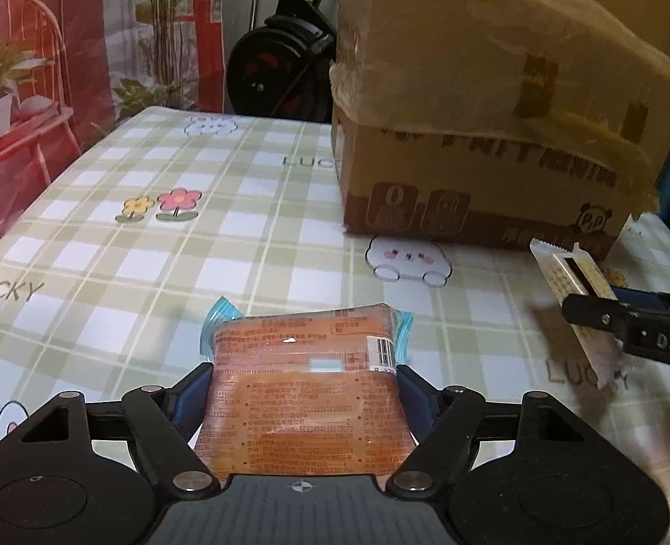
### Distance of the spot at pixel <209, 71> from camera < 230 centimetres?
yes

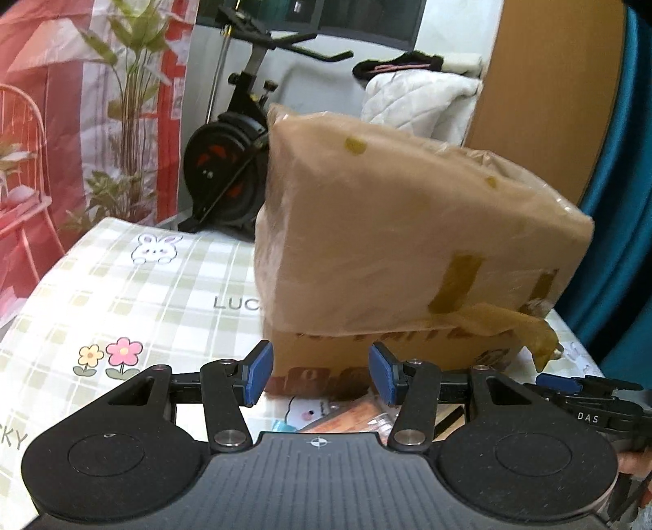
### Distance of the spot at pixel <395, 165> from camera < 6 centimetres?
no

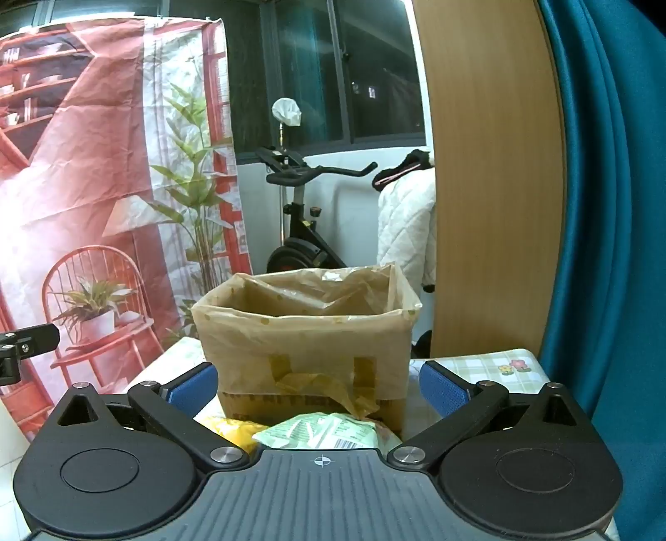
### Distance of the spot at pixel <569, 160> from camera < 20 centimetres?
no

